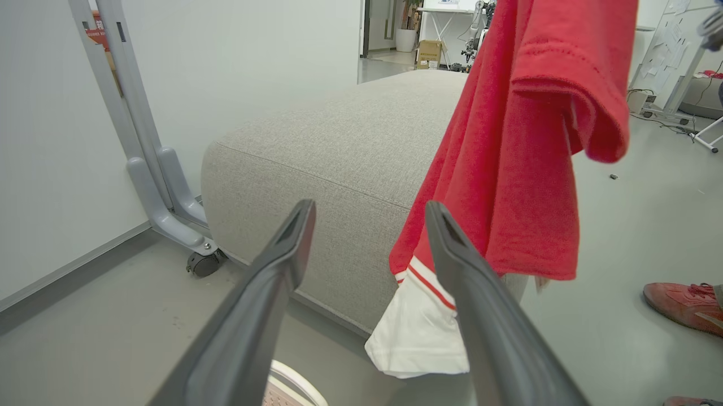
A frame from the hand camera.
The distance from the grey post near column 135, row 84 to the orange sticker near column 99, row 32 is 10.5 cm.
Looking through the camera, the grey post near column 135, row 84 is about 55.2 cm away.
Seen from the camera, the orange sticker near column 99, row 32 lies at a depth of 47.6 cm.
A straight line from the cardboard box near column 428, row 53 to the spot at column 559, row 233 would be 364.5 cm long.
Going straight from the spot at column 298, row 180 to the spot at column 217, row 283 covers 38.4 cm.
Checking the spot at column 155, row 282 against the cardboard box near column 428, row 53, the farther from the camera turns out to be the cardboard box near column 428, row 53.
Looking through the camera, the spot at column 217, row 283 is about 60.4 cm away.
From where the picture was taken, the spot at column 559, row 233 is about 14.5 cm away.
